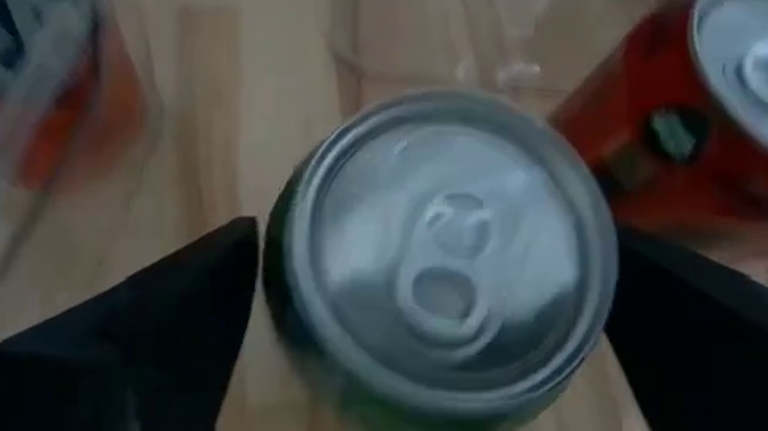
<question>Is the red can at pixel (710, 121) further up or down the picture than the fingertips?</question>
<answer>Up.</answer>
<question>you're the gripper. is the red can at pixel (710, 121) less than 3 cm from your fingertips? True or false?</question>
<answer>False.</answer>
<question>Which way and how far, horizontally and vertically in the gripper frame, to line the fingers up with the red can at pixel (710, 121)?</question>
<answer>Right: 6.3 cm, then up: 2.3 cm.</answer>
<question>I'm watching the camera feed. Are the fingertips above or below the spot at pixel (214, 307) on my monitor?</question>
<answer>Above.</answer>
